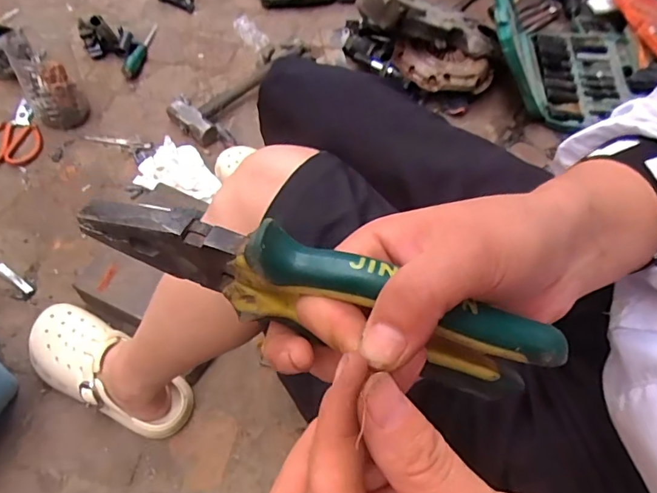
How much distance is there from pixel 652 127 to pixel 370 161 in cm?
19.3

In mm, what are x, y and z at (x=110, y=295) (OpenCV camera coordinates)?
(-324, 72, 715)

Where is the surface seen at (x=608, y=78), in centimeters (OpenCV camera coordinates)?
(66.7, -40.2, 115.9)

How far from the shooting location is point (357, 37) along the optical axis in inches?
43.71

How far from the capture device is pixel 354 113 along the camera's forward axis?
406 millimetres

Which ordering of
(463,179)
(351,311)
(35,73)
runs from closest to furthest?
(351,311) → (463,179) → (35,73)

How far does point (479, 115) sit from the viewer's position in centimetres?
108.2

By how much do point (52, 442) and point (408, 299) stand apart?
672mm

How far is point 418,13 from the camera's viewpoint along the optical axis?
38.65 inches

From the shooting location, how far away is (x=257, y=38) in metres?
1.098

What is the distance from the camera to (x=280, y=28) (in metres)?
1.164

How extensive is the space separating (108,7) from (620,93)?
1.184 meters

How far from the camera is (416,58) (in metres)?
1.033

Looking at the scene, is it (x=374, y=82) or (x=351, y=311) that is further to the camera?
(x=374, y=82)

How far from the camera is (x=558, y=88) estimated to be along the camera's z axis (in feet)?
3.713

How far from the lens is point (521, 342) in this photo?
7.16 inches

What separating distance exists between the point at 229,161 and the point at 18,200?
0.359 meters

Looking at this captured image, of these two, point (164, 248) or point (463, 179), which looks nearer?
point (164, 248)

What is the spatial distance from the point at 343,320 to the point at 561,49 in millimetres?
1290

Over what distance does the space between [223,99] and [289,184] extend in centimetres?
66.1

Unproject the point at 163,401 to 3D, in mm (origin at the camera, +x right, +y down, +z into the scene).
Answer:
(-221, 206, 647)

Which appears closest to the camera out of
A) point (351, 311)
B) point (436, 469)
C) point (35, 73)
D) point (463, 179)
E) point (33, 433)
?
point (436, 469)

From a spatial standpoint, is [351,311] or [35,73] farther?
[35,73]
